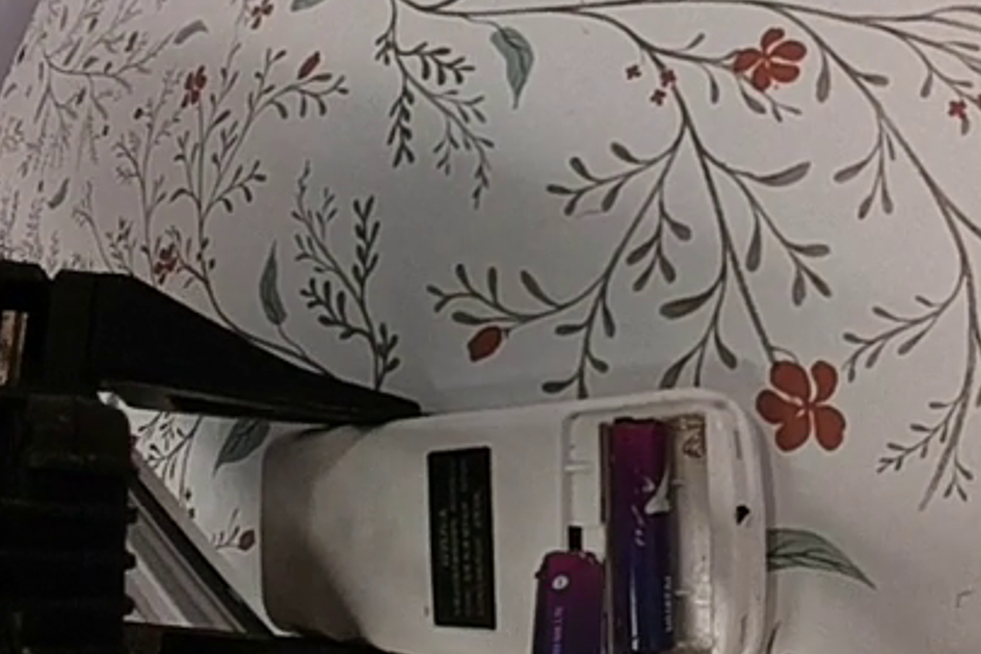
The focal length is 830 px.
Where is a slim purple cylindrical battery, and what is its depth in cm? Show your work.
Position in the image: (638, 442)
Edge pixels: (608, 540), (671, 539)
Size in the image = sqrt((671 - 608)**2 + (540 - 539)**2) = 63 px
True size ~ 1.2 cm
Distance = focal length * true size / size in the image = 830 * 1.2 / 63 = 15.8 cm
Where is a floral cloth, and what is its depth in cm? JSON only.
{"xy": [861, 102], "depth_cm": 15.2}
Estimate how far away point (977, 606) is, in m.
0.124
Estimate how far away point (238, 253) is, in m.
0.263
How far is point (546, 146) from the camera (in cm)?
19.5
